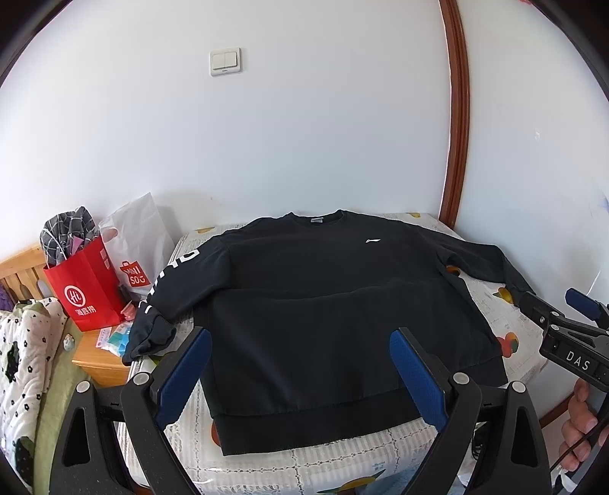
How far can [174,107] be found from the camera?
0.489 meters

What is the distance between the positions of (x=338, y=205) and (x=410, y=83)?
521 millimetres

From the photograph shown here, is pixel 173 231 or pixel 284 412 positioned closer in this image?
pixel 284 412

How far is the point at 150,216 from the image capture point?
0.575 meters

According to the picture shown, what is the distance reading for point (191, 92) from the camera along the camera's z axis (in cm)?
47.6

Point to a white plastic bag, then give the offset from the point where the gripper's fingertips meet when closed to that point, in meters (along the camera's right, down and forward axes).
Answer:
(137, 244), offset (-0.473, -0.093, 0.427)

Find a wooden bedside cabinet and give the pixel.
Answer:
(97, 358)

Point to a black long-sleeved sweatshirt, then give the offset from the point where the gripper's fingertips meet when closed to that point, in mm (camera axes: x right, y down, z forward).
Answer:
(335, 305), offset (58, 33, 252)

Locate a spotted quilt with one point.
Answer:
(19,350)

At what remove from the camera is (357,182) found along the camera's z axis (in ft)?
2.368

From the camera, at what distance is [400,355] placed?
0.320 ft

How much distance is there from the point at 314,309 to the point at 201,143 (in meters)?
0.561

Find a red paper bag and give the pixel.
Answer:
[86, 286]

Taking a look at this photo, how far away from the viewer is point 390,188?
75.0 cm

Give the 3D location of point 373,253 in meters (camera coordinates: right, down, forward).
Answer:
(0.173, -0.025, 0.538)

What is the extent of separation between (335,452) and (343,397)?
0.075m

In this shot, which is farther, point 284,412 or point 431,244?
point 431,244

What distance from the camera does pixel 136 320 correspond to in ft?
1.217

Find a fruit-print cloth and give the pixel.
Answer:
[514, 316]

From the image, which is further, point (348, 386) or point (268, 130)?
point (268, 130)

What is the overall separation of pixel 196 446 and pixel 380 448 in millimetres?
228

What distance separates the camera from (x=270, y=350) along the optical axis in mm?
315

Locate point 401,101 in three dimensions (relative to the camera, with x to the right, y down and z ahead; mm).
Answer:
(331, -537, 580)
